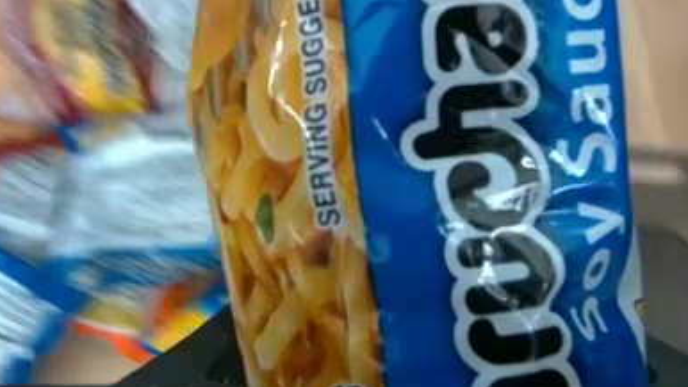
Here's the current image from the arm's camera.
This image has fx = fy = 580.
Please tell me the depth of the spot at pixel [63, 189] as seen from the camera. Use metres. 0.338
Depth reading at the spot at pixel [113, 50]? Use metres. 0.356
How far is it from the spot at pixel [93, 359] over to the spot at pixel [45, 15]? Use metres. 0.207
In terms of depth, which comes first from the camera: the spot at pixel [93, 359] or the spot at pixel [248, 361]? spot at pixel [248, 361]
I want to know how far the spot at pixel [671, 214] is from the camera. Use metres. 0.326
